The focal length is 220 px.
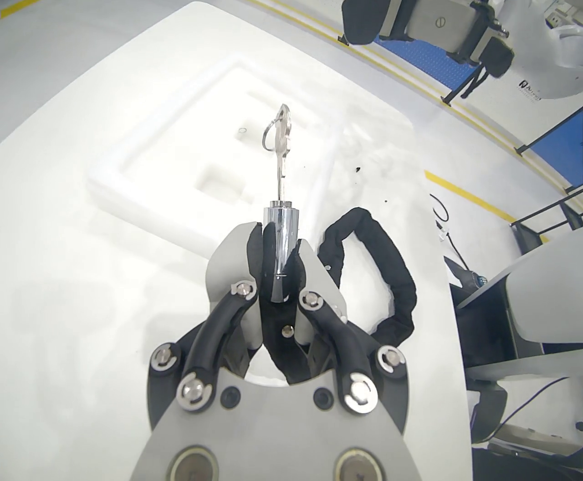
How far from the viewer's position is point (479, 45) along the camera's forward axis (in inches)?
6.42

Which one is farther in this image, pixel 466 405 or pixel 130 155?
pixel 466 405

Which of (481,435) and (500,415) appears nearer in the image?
(481,435)

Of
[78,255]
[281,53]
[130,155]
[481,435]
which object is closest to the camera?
[78,255]

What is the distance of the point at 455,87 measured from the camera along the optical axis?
256.9 cm

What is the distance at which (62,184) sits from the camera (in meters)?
0.187

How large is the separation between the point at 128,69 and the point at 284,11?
3.061 m

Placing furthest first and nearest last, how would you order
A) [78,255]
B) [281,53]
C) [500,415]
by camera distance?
1. [500,415]
2. [281,53]
3. [78,255]

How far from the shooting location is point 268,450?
0.049 metres

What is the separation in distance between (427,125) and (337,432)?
2921 mm

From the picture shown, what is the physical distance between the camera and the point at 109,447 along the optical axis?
0.131 metres

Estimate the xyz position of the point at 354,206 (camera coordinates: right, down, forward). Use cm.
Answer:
(11.6, -5.9, 33.5)

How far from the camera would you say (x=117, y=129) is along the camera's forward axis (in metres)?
0.231

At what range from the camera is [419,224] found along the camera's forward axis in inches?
14.98

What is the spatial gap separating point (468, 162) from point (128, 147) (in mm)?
2993

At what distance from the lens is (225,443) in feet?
0.162

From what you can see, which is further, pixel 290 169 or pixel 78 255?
pixel 290 169

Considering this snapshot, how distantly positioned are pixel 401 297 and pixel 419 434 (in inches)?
5.90

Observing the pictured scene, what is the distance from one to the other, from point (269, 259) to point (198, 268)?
118 millimetres

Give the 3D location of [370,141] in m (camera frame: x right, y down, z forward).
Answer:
(0.187, -0.213, 0.442)

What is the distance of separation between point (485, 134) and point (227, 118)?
13.482 ft

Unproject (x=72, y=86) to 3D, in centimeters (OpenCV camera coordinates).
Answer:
(-24.3, -18.6, 23.0)

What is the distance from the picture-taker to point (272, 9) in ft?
7.088
